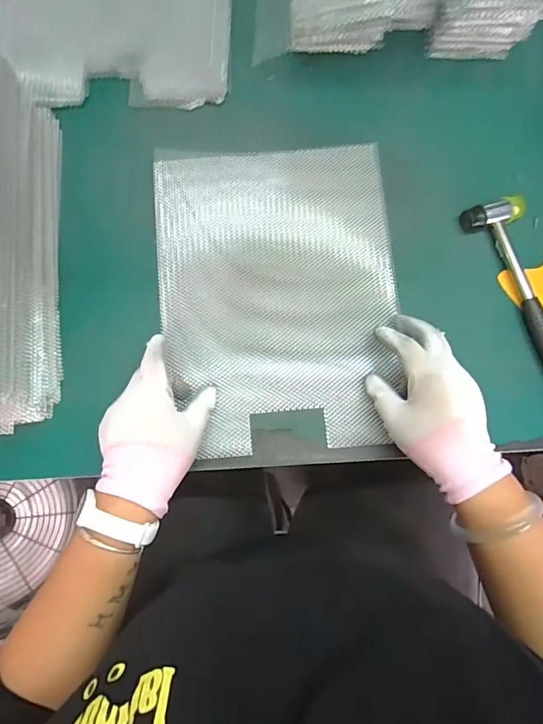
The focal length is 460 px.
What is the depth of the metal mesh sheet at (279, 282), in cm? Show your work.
Endpoints: (249, 153), (249, 455)
Actual size ≈ 31.4 cm
Size in pixels = 455 - 153 = 302 px
Distance from the camera = focal length × actual size / size in pixels = 460 × 31.4 / 302 = 47.8 cm
